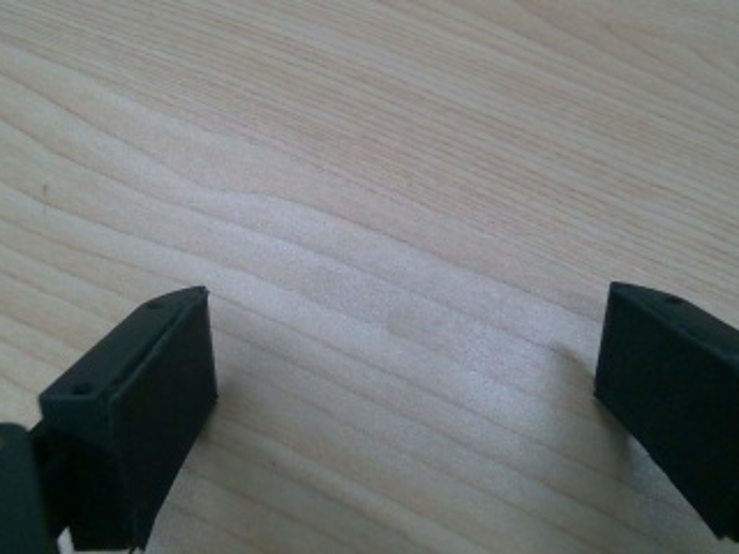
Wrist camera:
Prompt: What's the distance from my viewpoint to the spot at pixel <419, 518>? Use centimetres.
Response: It's about 13.2 centimetres away.

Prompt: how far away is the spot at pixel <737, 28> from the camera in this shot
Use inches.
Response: Roughly 7.7 inches.

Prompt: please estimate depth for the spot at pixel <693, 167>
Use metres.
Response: About 0.172 metres from the camera.

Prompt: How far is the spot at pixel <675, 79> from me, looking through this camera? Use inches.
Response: Somewhere near 7.3 inches.

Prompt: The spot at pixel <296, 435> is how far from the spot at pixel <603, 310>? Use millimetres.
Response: I get 99 millimetres.

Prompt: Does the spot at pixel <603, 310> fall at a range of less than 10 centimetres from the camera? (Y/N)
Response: N

